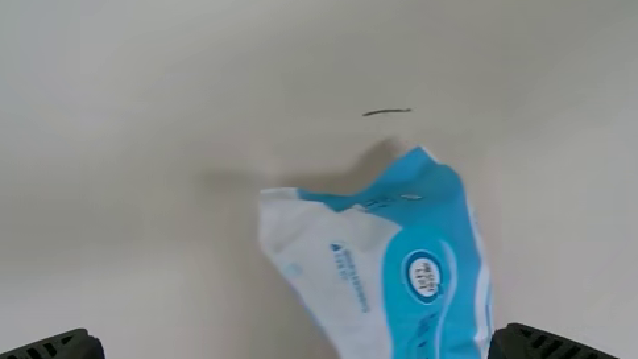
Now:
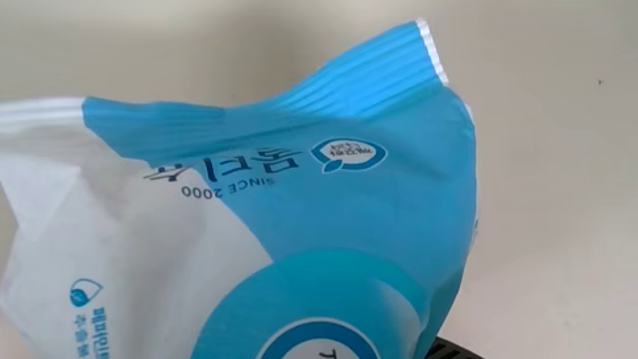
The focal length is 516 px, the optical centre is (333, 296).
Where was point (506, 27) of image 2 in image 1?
[483, 31]
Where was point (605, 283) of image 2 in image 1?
[589, 170]
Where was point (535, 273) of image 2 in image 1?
[544, 175]
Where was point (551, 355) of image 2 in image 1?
[570, 225]
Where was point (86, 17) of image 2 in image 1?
[244, 89]
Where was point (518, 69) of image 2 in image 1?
[497, 54]
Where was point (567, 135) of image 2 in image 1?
[538, 85]
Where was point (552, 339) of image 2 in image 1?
[568, 215]
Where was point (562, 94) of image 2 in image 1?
[527, 62]
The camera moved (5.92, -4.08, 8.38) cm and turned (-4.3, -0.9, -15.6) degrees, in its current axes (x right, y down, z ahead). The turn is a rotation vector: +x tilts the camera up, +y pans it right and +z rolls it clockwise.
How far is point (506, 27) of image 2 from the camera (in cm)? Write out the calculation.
Match in image 1: (483, 31)
Lens distortion: small
With the camera's turn undone = (483, 31) rotated by (4.3, 0.9, 15.6) degrees = (572, 33)
Shift in x = 572 - 506 = 66 px
Pixels from centre = 572 - 333 = 239 px
Depth = (focal length × move right - pixels from centre × move ahead) / shift = (516 × 5.92 - 239 × 8.38) / 66 = (3054.72 - 2002.82) / 66 = 1051.9 / 66 = 15.9 cm
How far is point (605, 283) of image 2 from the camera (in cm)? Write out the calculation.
Match in image 1: (589, 170)
Lens distortion: small
With the camera's turn undone = (589, 170) rotated by (4.3, 0.9, 15.6) degrees = (634, 205)
Shift in y = 205 - 283 = -78 px
Pixels from centre = 205 - 296 = -91 px
Depth = (focal length × move down - pixels from centre × move ahead) / shift = (516 × (-4.08) - (-91) × 8.38) / (-78) = (-2105.28 - (-762.58)) / (-78) = -1342.7 / (-78) = 17.2 cm
